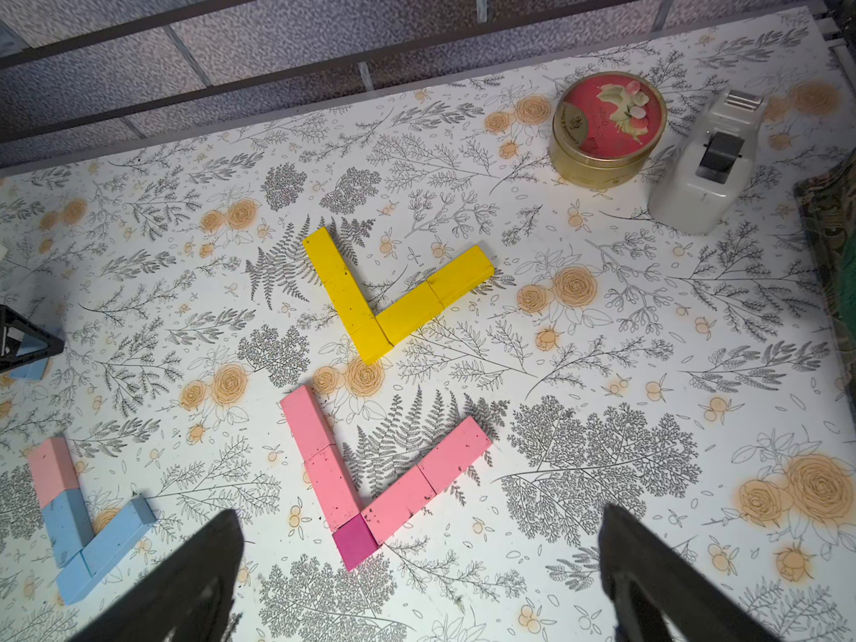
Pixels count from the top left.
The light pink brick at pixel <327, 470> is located 25.1 centimeters from the end effector's fingertips.
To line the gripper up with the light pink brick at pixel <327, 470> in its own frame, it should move 8.1 centimeters left and 16.6 centimeters down.
